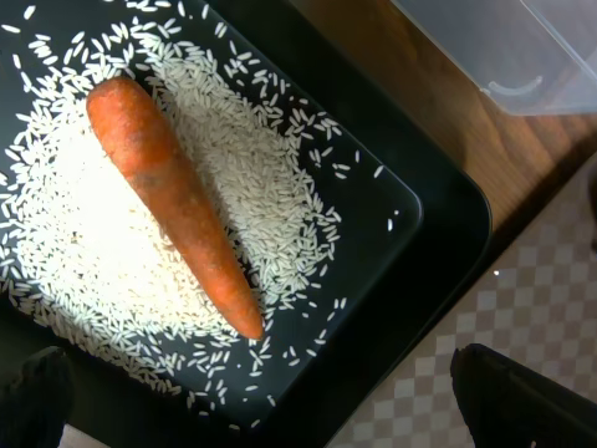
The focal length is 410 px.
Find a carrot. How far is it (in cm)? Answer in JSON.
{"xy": [131, 128], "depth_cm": 15.8}
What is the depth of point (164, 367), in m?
0.208
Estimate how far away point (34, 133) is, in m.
0.176
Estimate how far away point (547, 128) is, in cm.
22.4
